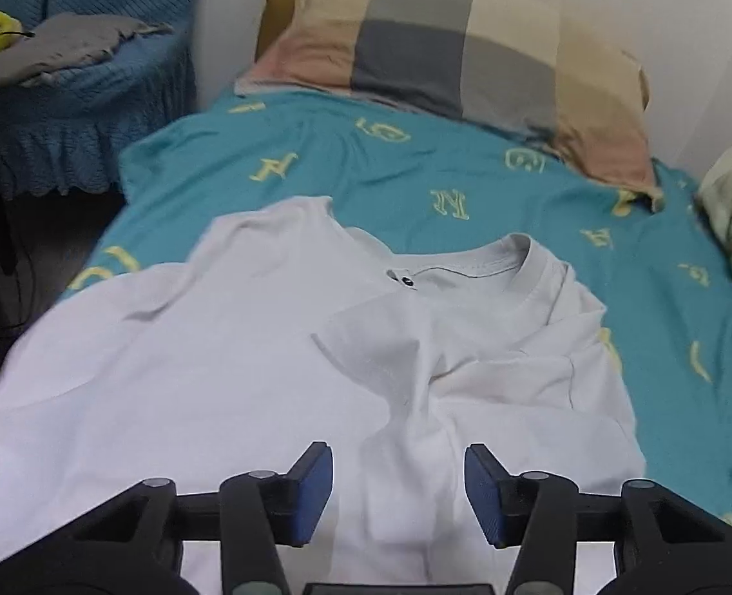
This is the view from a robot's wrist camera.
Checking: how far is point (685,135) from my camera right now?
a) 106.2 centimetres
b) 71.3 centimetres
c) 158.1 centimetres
a)

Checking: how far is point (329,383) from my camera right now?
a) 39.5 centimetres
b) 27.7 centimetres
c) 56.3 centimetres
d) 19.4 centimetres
b)

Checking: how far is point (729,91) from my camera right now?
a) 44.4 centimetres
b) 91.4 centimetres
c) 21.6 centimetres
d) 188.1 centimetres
b)

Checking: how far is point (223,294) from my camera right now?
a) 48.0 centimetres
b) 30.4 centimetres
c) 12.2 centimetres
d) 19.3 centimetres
b)

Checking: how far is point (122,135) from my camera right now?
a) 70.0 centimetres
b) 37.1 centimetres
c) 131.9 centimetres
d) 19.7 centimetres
a)

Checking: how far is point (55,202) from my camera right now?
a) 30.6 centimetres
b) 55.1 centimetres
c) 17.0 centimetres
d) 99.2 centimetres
d)

